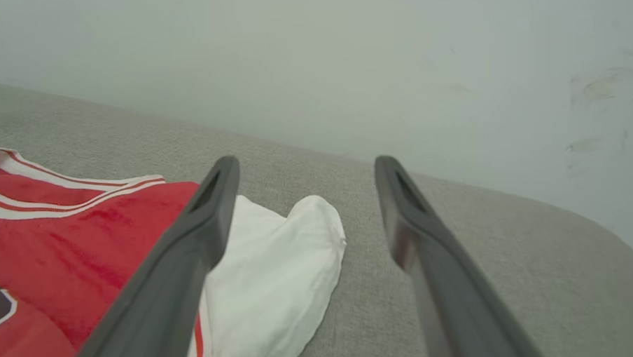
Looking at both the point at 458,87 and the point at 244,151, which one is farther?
the point at 458,87

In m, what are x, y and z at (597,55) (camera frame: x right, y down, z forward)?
(0.394, -0.172, 0.464)

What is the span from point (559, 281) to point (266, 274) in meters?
0.249

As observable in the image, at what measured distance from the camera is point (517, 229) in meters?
0.352

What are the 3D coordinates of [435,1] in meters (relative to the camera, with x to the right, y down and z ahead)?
(0.167, -0.248, 0.461)

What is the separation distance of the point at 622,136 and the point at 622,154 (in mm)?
32

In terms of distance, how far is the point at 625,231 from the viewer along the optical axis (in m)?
0.599

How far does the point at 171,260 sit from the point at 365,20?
49.5 centimetres

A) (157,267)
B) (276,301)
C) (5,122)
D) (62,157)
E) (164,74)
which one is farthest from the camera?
(164,74)

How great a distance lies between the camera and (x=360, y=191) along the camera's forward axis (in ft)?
1.165

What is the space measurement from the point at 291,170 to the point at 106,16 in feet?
1.527

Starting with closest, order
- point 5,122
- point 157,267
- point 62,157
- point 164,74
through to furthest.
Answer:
point 157,267 → point 62,157 → point 5,122 → point 164,74

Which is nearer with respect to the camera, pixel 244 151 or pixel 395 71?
pixel 244 151

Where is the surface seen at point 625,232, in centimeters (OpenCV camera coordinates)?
(53.5, 9.4, 60.0)

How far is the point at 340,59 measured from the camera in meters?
0.523

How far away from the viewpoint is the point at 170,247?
76mm

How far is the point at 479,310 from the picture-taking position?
0.064 m

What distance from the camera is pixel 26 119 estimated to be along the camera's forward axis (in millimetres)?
358

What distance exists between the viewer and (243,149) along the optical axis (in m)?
0.385

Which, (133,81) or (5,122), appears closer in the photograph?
(5,122)

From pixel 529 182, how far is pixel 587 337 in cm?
38.1

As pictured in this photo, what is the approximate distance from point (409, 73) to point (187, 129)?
1.107 feet

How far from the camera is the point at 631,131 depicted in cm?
51.1
